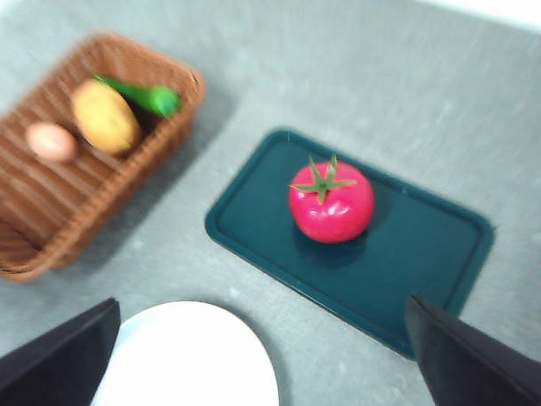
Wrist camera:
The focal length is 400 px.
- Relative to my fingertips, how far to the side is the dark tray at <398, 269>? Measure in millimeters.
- right 133 mm
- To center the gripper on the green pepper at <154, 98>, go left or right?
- left
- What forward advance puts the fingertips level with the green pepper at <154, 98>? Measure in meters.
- 0.348 m
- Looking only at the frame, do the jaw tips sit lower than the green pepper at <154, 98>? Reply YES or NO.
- YES
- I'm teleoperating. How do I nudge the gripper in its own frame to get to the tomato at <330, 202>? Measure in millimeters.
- right 60 mm, down 50 mm, forward 237 mm
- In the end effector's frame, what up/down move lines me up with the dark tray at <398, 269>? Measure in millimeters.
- down 122 mm
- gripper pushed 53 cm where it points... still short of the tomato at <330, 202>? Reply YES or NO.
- NO
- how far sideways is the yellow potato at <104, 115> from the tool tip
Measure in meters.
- left 0.174 m
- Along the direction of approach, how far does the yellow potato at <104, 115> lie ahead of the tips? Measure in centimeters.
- 35.0 cm
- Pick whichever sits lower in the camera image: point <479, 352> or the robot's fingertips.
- point <479, 352>
